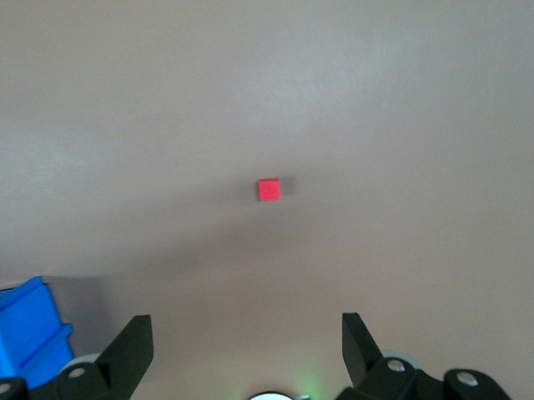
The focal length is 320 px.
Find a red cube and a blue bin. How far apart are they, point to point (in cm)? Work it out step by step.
Red cube: pixel (268, 187), depth ≈ 58.9 cm
Blue bin: pixel (36, 350), depth ≈ 59.7 cm
Offset in the image plane ≈ 53.0 cm
Depth offset = 59.7 − 58.9 = 0.8 cm
Total distance = √(offset in the image plane² + depth offset²) = √(53.0² + 0.8²) = 53.0 cm
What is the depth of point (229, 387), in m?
0.72
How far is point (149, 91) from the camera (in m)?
0.58
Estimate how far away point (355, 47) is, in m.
0.55
